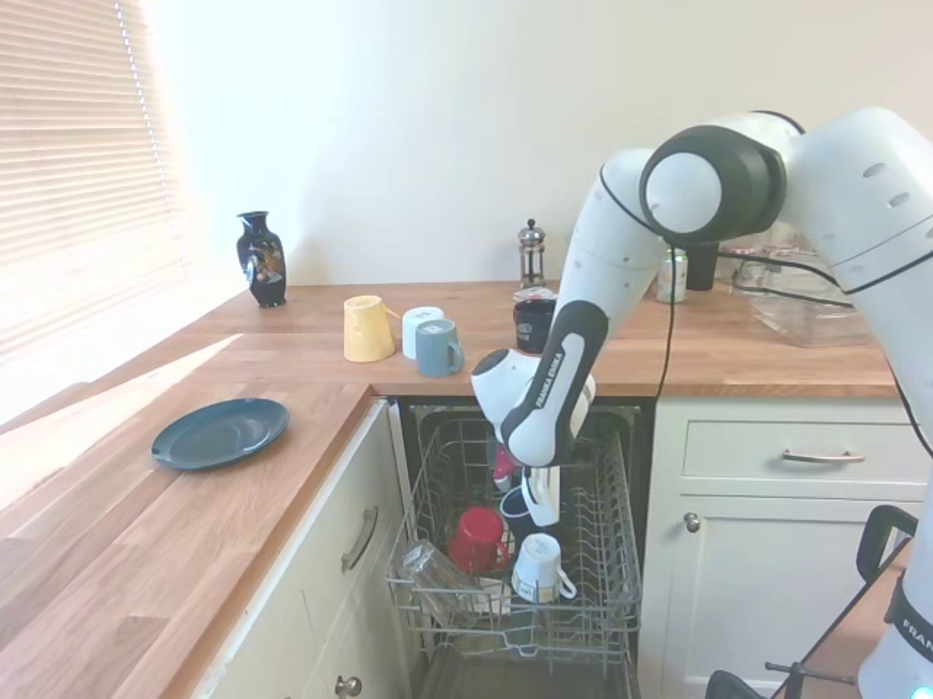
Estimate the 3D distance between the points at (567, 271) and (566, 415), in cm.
18.0
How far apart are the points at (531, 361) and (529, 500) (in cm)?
20.7
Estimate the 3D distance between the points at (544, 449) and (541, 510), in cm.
15.9
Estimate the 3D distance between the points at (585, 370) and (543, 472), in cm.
25.4
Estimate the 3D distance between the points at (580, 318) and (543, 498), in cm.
31.8
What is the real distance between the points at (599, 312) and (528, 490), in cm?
31.3
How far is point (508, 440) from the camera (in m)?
0.782
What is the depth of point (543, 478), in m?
0.881
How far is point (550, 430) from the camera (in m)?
0.744
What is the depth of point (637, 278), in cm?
67.3
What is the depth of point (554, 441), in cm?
74.9
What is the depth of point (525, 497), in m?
0.867
